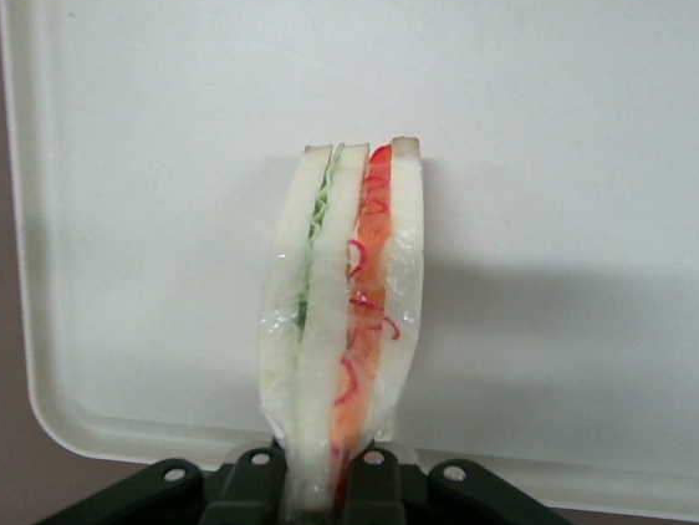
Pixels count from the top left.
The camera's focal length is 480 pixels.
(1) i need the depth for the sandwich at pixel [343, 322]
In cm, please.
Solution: About 14 cm.
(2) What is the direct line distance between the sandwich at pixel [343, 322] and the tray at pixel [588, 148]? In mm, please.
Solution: Roughly 150 mm.
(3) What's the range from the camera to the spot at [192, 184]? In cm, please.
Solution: I'd say 24 cm.
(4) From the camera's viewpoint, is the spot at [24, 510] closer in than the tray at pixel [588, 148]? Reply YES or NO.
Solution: NO.
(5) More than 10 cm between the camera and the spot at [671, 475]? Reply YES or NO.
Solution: YES.
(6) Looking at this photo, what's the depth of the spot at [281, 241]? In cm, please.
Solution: I'd estimate 15 cm.
